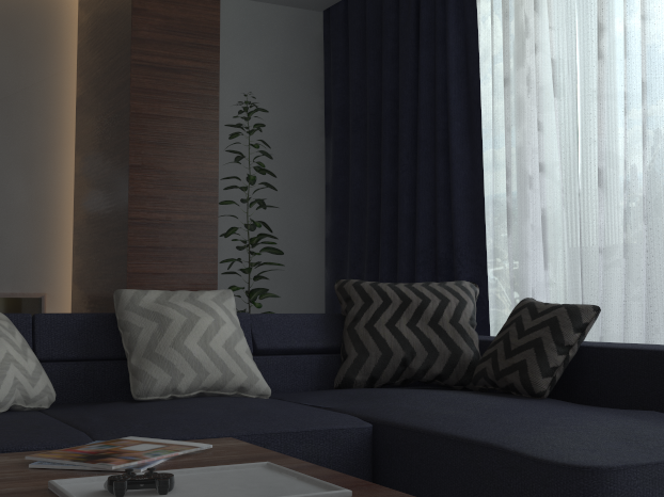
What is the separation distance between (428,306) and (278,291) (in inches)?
91.0

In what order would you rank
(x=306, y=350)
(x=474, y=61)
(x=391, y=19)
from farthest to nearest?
(x=391, y=19) → (x=474, y=61) → (x=306, y=350)

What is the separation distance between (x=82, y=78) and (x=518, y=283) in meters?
2.63

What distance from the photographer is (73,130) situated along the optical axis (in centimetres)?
544

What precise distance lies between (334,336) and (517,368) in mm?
827

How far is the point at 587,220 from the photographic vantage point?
4.17 m

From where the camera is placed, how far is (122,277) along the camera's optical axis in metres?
4.43

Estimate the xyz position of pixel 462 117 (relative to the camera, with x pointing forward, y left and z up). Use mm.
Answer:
(4876, -675, 677)

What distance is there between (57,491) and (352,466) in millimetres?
1360

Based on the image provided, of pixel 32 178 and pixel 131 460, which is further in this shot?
pixel 32 178

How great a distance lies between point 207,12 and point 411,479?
9.21 feet

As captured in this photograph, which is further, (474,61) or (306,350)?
(474,61)

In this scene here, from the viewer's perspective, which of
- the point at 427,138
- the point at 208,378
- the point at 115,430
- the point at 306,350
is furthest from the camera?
the point at 427,138

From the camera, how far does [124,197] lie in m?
4.44

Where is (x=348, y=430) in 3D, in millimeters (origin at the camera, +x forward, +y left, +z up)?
(2743, -47, -525)

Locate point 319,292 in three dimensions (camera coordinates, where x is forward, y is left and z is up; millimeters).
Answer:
(6048, 80, -282)

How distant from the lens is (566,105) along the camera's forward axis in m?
4.31

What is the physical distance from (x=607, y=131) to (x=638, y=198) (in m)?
0.32

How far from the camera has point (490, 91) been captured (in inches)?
189

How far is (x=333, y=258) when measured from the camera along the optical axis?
19.6 feet

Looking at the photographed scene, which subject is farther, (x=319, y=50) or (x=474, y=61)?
(x=319, y=50)

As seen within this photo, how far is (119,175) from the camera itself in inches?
179

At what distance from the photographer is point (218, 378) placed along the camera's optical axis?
10.5 ft
